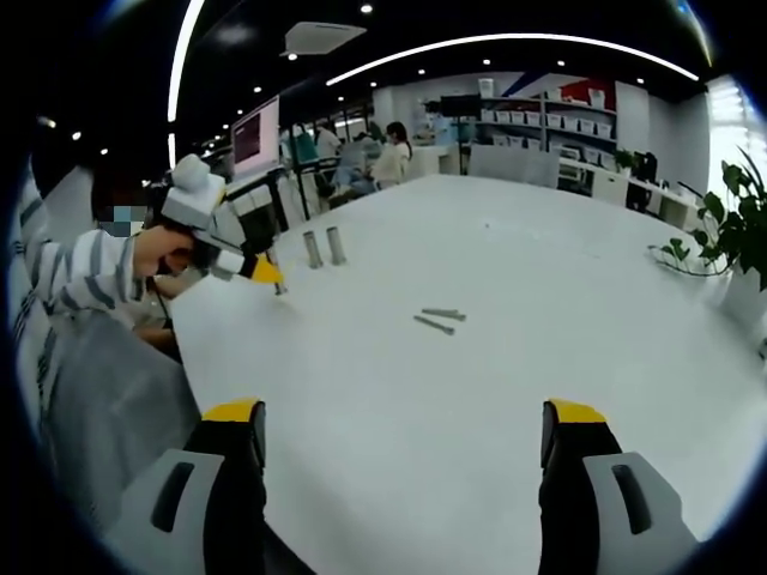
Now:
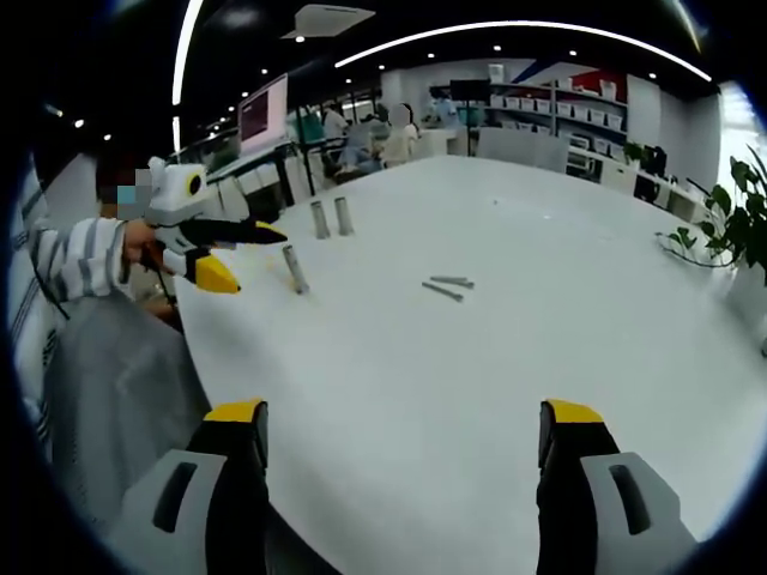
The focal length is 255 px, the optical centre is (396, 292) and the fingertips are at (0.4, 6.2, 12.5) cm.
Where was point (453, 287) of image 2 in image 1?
[444, 320]
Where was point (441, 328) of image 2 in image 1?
[433, 362]
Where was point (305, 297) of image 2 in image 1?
[298, 326]
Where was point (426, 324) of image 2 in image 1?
[417, 357]
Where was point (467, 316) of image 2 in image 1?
[459, 346]
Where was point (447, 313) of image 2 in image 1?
[439, 345]
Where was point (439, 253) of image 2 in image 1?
[430, 279]
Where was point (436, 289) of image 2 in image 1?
[428, 322]
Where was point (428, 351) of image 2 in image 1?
[420, 385]
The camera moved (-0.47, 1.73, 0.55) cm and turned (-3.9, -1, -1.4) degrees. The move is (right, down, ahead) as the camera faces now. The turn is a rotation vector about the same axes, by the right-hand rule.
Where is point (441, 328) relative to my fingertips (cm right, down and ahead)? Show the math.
In image 1: (433, 362)
Lens distortion: small
With the camera's turn undone = (433, 362) rotated by (3.9, 1, 1.4) degrees = (435, 345)
Parallax in y = 345 - 328 = 17 px
Pixels from centre = 345 - 292 = 53 px
Depth = (focal length · move down - pixels from centre · move ahead) / parallax = (255 · 1.73 - 53 · 0.55) / 17 = (441.15 - 29.15) / 17 = 412 / 17 = 24.2 cm
Right of the camera ≈ 4.4 cm
Down from the camera ≈ 3.5 cm
Offset = (right, down, depth) - fingertips = (4.4, 3.5, 24.2) - (0.4, 6.2, 12.5) = (4.0, -2.7, 11.7) cm
Between the fingers? no
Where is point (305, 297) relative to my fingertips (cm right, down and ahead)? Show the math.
In image 1: (298, 326)
Lens distortion: too large to triangulate
Estimated depth ≈ 30.0 cm
Right of the camera ≈ -11.3 cm
Down from the camera ≈ 0.6 cm
Offset = (right, down, depth) - fingertips = (-11.3, 0.6, 30.0) - (0.4, 6.2, 12.5) = (-11.7, -5.6, 17.5) cm
Between the fingers? no
